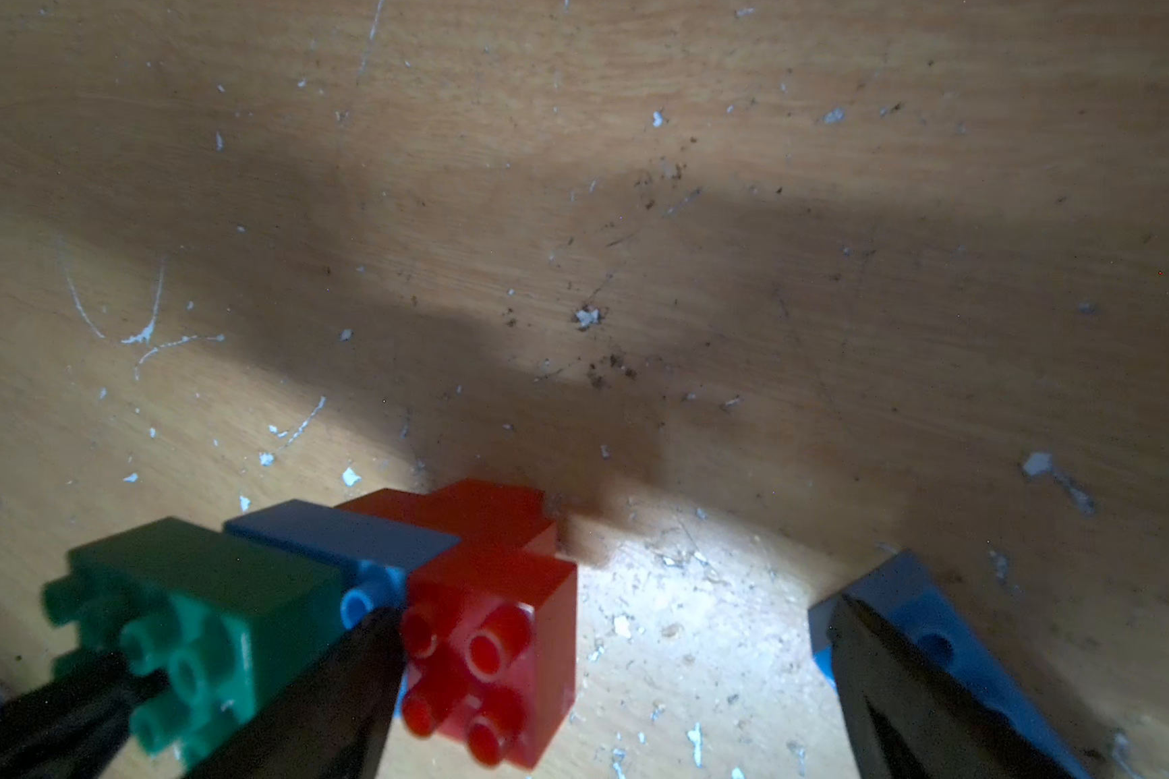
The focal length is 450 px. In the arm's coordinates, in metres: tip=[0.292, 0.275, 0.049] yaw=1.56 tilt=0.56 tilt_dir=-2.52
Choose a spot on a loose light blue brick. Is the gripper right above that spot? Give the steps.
Loose light blue brick: at (948, 635)
Going straight down, the gripper lands at: (655, 552)
Gap right in the picture ~ 0.065 m
Gap up in the picture ~ 0.003 m
Picture right, in the arm's axes = (cos(yaw), sin(yaw)) = (cos(1.56), sin(1.56)) = (0.011, 1.000)
Picture up, in the arm's axes = (-sin(yaw), cos(yaw)) = (-1.000, 0.011)
Move = gap right * picture right + gap up * picture up = 0.065 * (0.011, 1.000) + 0.003 * (-1.000, 0.011) = (-0.002, 0.065) m
Goal = tip + move = (0.292, 0.275) + (-0.002, 0.065) = (0.290, 0.340) m
Length of the move = sqrt((-0.002)**2 + 0.065**2) = 0.065 m
Lined up (within 0.02 m)? 0.065 >= 0.02, so no
